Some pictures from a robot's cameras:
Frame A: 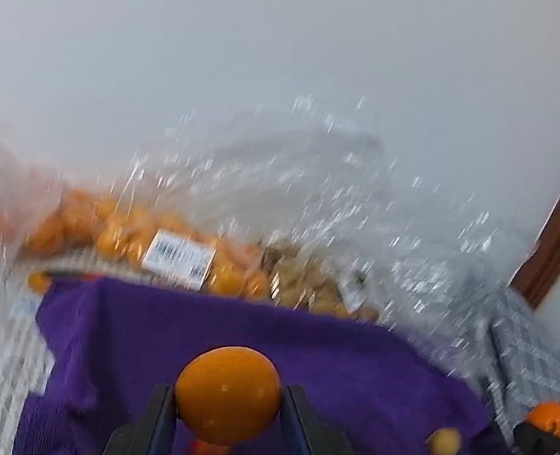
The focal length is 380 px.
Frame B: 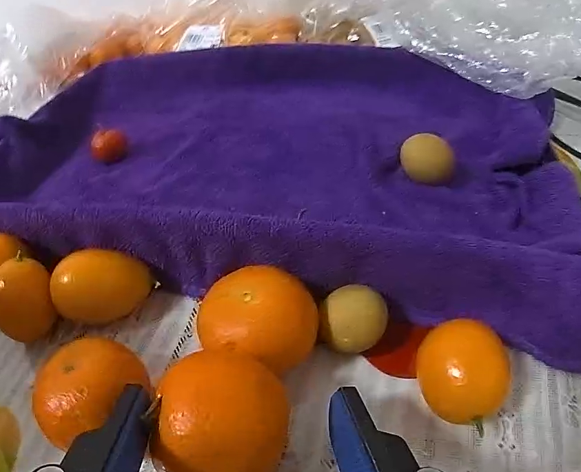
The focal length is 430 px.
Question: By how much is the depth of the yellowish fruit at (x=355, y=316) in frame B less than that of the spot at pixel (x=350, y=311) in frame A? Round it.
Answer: 22 centimeters

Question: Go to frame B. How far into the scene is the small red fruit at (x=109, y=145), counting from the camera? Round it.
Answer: 24 centimeters

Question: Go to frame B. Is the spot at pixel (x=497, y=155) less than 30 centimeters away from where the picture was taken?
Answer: yes

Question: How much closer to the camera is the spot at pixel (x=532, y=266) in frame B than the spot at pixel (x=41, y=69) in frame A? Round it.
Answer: 18 centimeters

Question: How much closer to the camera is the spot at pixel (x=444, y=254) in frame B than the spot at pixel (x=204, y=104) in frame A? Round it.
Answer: 23 centimeters

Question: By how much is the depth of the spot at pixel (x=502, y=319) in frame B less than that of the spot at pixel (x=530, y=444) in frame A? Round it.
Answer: 3 centimeters

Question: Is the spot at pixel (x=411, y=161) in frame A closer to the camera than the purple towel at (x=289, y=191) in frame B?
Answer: no

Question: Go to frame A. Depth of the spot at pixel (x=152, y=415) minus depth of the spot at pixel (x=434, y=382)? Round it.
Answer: -23 centimeters

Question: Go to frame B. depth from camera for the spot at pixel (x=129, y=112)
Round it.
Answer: 31 centimeters

